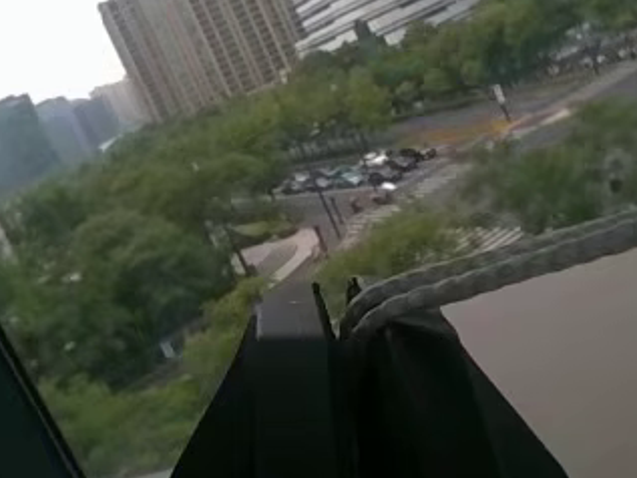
Distance of point (431, 444) from the lens (centimetres)? A rough figure will do. approximately 7 cm
Check whether the distance from the camera to point (236, 418) is below 10 cm. yes
Report the depth value at point (420, 414). Measure in centimetres. A rough figure will do. approximately 7 cm
